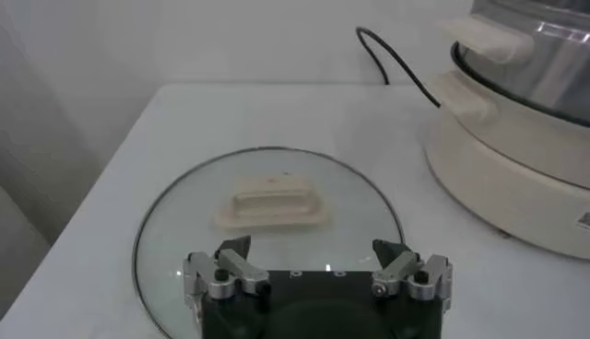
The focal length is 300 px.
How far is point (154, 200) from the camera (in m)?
0.369
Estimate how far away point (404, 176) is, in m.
0.421
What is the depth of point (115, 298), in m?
0.276
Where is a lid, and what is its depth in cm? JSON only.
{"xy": [326, 245], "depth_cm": 32.5}
